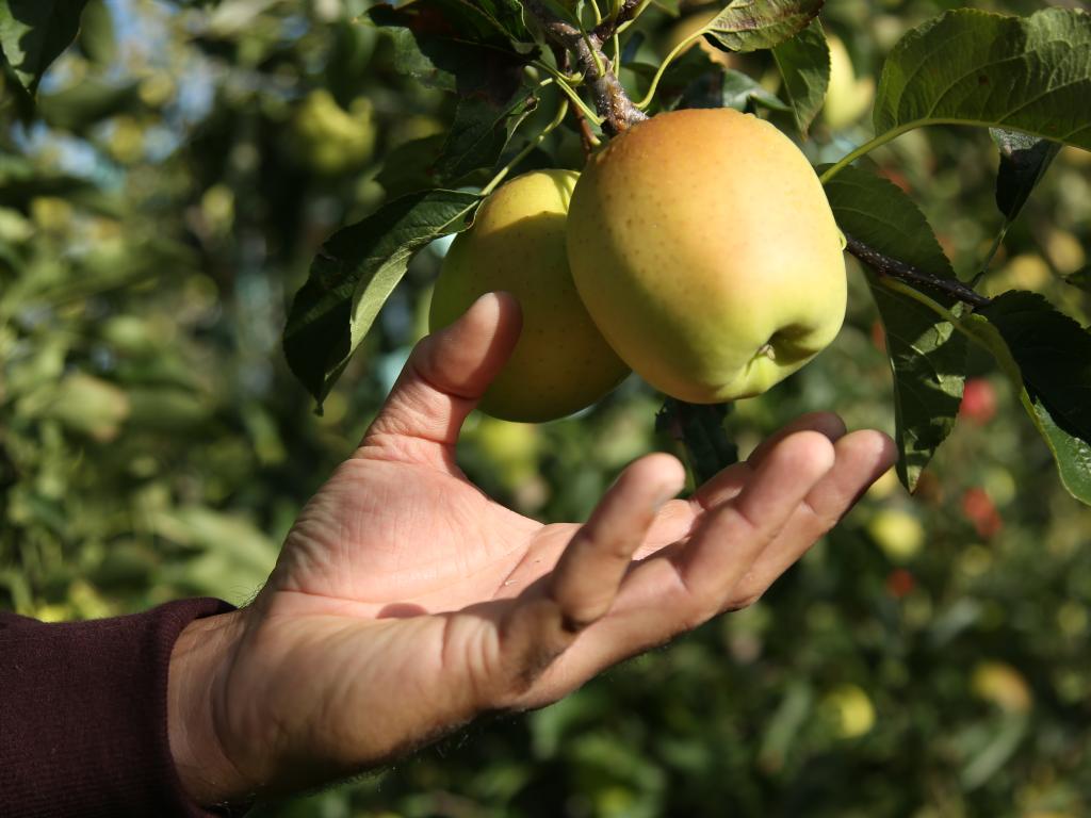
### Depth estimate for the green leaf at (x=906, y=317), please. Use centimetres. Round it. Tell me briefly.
About 50 centimeters from the camera.

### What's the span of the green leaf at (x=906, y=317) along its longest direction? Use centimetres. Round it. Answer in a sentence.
It's 9 centimeters long.

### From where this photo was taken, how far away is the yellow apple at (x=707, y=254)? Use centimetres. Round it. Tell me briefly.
Looks like 44 centimeters.

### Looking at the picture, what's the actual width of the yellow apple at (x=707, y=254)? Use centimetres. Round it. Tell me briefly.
About 7 centimeters.

